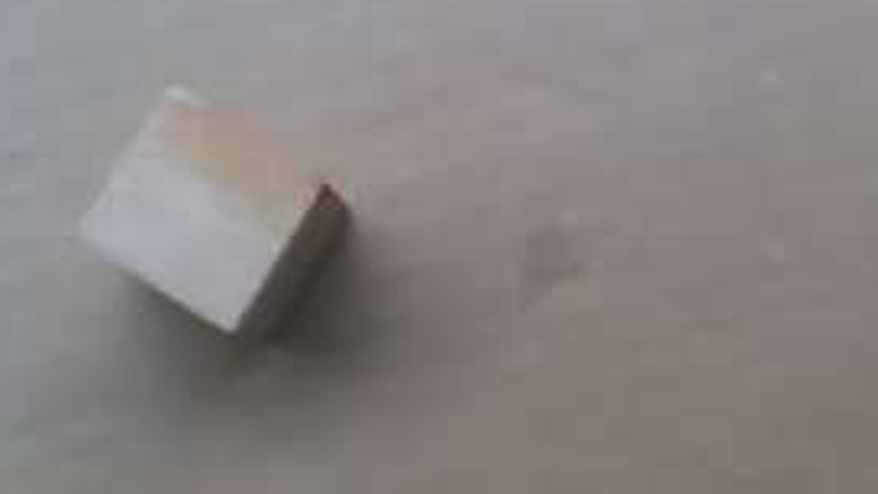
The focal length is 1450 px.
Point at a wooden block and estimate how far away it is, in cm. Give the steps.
Position in the image: (221, 221)
Edges: (123, 154), (301, 278)
Span in the image = √((301 - 123)² + (278 - 154)²) = 217 px
Actual span ≈ 3.5 cm
Distance = focal length × actual span / span in the image = 1450 × 3.5 / 217 = 23.4 cm
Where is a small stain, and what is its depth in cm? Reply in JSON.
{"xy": [550, 247], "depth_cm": 27.6}
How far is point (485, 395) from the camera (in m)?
0.275
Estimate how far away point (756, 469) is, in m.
0.278
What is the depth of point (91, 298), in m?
0.272
